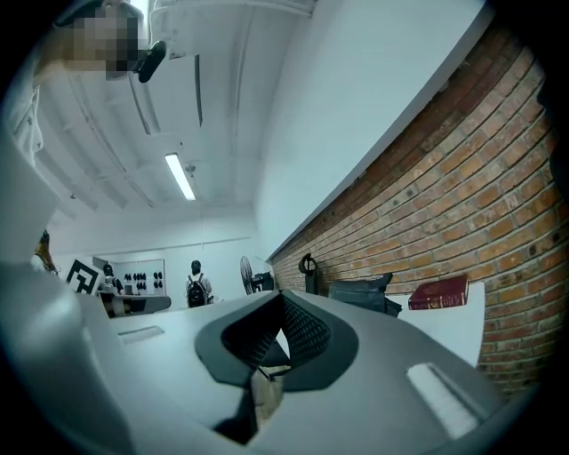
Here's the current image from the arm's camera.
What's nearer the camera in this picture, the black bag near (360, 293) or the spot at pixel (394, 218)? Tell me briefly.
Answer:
The black bag near (360, 293) is the nearer one.
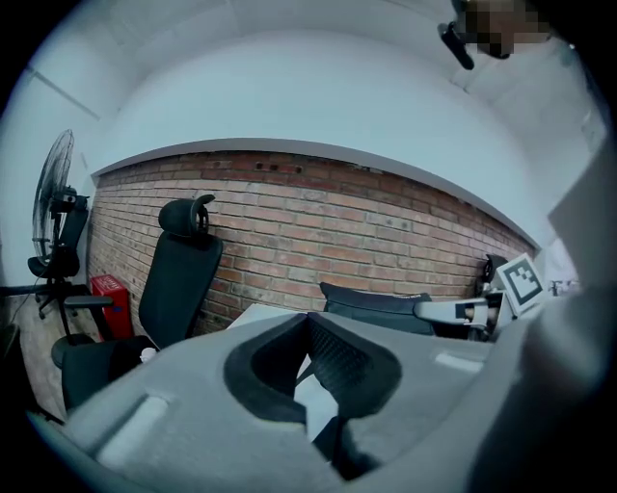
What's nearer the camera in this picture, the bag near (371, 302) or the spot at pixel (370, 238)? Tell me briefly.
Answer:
The bag near (371, 302) is the nearer one.
